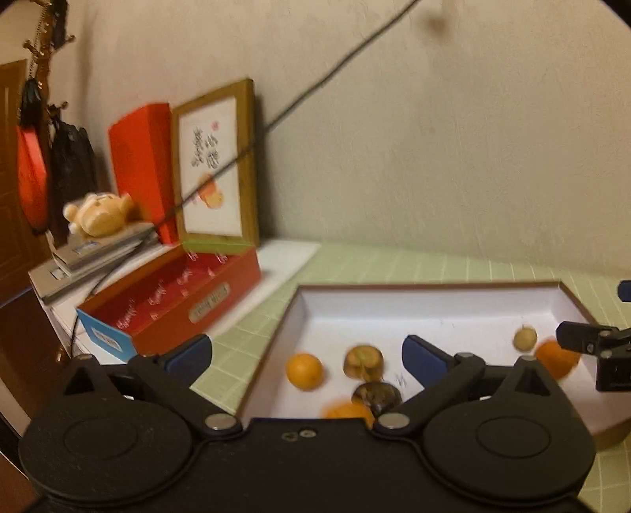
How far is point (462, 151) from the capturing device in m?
0.40

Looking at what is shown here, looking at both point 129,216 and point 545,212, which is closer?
point 545,212

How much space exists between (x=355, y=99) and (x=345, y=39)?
0.12 m

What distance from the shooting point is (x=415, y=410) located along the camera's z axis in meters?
0.06

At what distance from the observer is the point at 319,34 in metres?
0.41

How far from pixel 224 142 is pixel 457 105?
1.436ft

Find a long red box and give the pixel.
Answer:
[174,304]

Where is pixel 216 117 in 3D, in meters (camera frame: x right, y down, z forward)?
(-0.194, -0.310, 0.527)

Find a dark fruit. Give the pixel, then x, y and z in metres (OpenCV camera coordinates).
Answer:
[377,395], at (0.051, 0.098, 0.208)

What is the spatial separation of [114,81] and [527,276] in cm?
126.5

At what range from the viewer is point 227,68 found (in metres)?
0.51

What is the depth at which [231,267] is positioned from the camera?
1.262 ft

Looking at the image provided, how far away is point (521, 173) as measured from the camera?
0.37 m

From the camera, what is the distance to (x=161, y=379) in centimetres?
7.6

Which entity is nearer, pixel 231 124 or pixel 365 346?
pixel 365 346

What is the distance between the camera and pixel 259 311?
1.241 feet

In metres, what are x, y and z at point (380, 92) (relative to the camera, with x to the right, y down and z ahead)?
(0.116, -0.292, 0.418)

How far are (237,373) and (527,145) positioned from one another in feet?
1.69

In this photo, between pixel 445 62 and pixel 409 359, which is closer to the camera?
pixel 409 359

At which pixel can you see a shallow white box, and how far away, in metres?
[394,304], 0.321 metres

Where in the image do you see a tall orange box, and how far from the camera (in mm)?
[138, 170], 630 mm

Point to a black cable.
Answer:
(316, 87)

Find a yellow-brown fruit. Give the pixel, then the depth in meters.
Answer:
(364, 360), 0.244 meters
